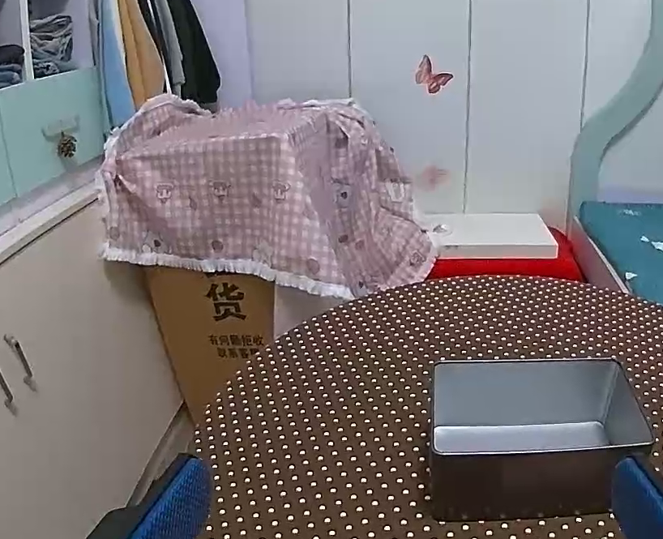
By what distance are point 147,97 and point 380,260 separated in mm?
823

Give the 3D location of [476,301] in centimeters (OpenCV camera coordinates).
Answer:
(16.7, 3.6, 55.8)

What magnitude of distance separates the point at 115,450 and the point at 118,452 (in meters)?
0.015

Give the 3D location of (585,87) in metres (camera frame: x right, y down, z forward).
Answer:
(0.832, -0.642, 1.455)

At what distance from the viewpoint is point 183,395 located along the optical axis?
4.614 feet

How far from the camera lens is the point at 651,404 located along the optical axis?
35.9cm

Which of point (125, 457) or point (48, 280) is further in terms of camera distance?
point (125, 457)

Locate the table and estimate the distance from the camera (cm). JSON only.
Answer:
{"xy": [331, 446], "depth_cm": 38.0}

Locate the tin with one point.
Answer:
(534, 438)

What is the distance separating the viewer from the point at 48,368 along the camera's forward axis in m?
0.884

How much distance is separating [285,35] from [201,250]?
2.846ft

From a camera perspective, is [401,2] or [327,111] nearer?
[327,111]

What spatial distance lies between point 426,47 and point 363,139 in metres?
0.451

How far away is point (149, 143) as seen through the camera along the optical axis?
116.2 cm

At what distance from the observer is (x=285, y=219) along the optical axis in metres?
1.039

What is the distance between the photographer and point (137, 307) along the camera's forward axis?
1216mm

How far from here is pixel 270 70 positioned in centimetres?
162.9

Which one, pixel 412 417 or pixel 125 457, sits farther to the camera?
pixel 125 457

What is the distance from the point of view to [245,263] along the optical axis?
113.3 cm
